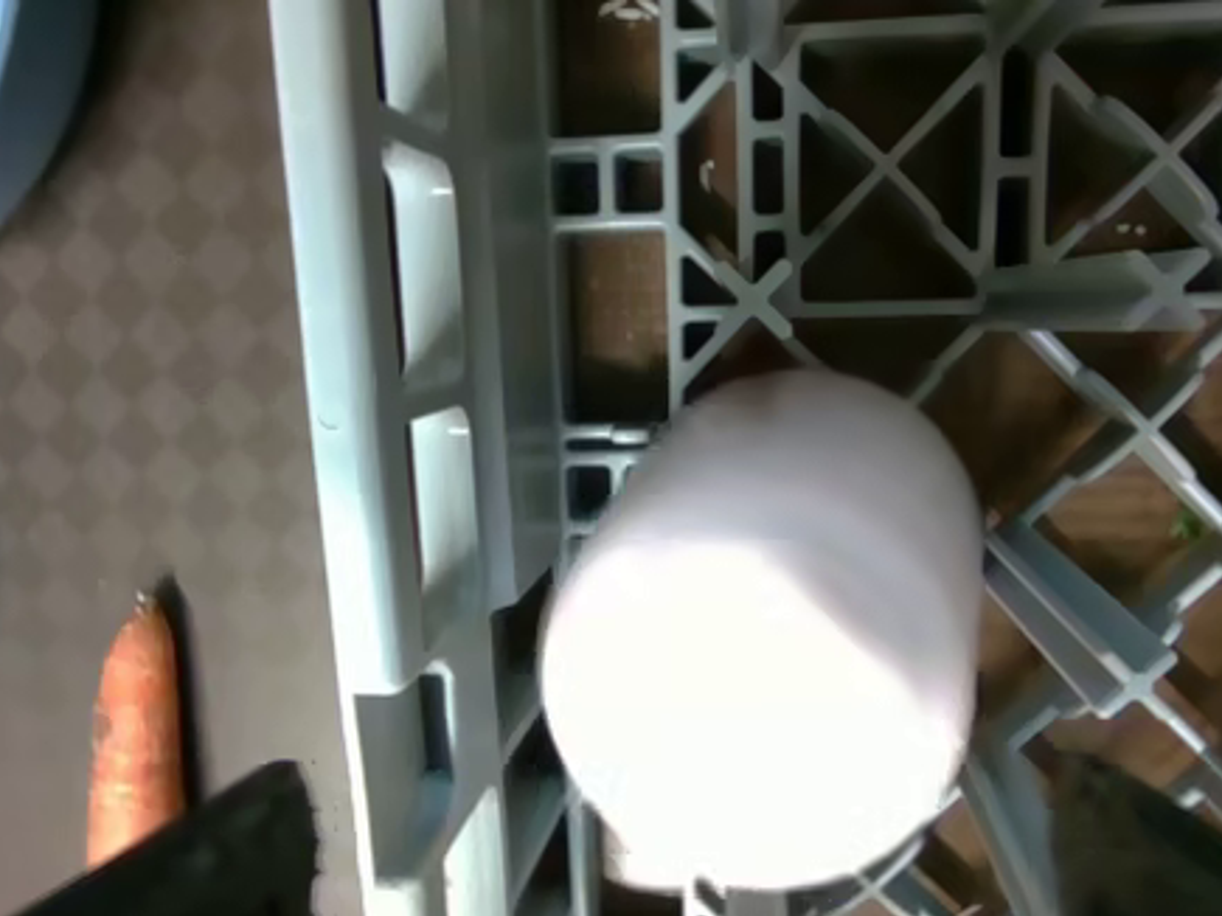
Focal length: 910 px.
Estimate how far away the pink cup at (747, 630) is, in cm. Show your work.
True size ≈ 5.6 cm
Edge pixels: (543, 630), (976, 630)
Size in pixels = 976 - 543 = 433 px
Depth = focal length · true size / size in pixels = 910 · 5.6 / 433 = 11.8 cm
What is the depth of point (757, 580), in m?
0.111
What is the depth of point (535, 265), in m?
0.185
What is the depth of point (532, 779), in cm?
19.4
